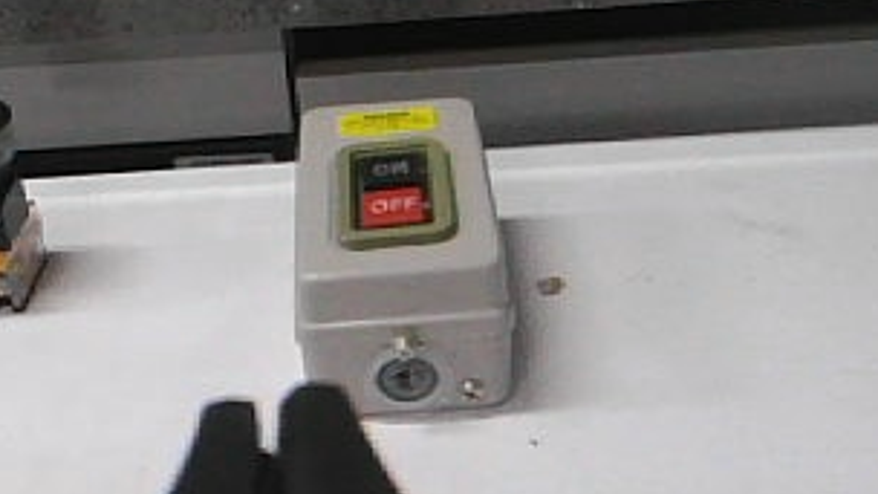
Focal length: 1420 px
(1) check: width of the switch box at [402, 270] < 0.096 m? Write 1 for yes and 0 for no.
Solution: 1
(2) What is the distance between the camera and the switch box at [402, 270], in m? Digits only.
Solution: 0.37
